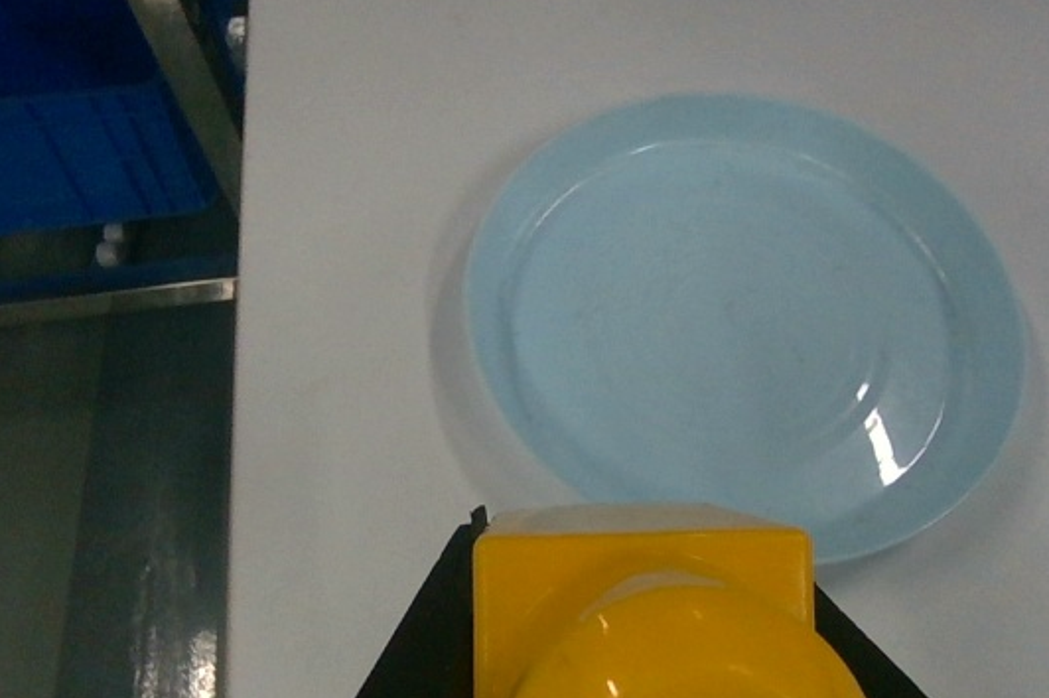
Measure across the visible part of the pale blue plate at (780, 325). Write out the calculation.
Real span ≈ 19.0 cm
Opposite edges: (474, 244), (1022, 390)
Span in the image = √((1022 − 474)² + (390 − 244)²) = 567 px
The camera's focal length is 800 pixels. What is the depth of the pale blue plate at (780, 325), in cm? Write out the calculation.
Distance = focal length × real span ÷ span in the image = 800 × 19.0 ÷ 567 = 26.8 cm
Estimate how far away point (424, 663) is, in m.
0.068
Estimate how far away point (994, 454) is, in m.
0.246
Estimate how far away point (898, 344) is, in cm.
27.1
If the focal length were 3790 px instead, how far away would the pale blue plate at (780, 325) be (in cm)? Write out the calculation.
Distance = focal length × real span ÷ span in the image = 3790 × 19.0 ÷ 567 = 127.0 cm
